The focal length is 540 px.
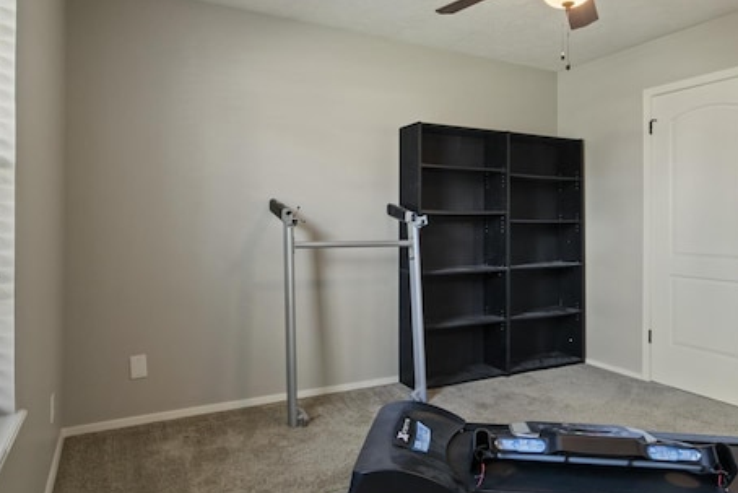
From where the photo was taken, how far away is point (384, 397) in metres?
3.64

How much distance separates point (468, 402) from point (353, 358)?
857mm

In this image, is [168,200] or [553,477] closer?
[553,477]

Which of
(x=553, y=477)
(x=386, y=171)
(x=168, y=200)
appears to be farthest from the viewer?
(x=386, y=171)

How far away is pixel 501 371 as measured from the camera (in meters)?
4.02

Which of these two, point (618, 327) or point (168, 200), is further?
point (618, 327)

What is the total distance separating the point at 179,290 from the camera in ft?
11.0

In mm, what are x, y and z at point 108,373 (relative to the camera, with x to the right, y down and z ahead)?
(-1432, 694, 3214)

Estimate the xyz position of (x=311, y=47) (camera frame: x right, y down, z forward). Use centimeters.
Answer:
(-38, -134, 362)

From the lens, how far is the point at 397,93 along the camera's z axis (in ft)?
12.8

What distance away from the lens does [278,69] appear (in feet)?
11.6

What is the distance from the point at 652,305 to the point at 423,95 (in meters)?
2.31

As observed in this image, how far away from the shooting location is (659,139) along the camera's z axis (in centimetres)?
368

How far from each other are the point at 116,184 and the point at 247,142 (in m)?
0.78

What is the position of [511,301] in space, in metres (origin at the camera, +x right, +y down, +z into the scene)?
(1.14, 0.44, 4.23)

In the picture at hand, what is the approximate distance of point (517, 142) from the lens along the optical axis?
4.28m

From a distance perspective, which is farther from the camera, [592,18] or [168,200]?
[168,200]

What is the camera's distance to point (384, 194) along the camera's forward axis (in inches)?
153

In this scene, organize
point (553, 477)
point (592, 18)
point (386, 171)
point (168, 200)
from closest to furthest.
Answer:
1. point (553, 477)
2. point (592, 18)
3. point (168, 200)
4. point (386, 171)

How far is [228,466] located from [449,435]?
1.12 m

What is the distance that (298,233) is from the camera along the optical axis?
3.68 meters

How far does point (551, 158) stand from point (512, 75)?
0.78 m

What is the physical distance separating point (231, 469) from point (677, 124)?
3492mm
